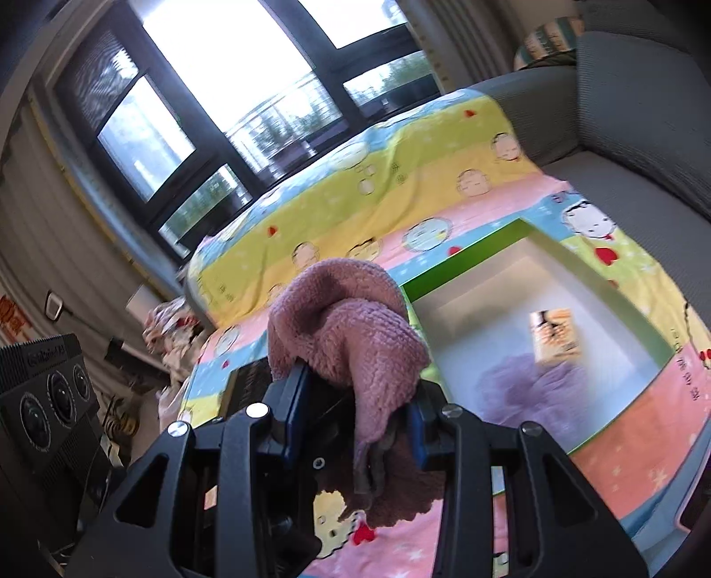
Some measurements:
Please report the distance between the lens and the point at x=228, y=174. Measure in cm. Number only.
116.4
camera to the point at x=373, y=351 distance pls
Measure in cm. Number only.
9.5
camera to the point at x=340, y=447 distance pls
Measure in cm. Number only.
9.2
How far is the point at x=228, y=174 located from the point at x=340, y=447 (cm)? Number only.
140.4
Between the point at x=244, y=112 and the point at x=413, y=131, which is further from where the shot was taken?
point at x=244, y=112
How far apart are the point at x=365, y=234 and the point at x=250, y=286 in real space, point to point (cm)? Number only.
34.1
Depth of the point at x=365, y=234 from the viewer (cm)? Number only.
61.7
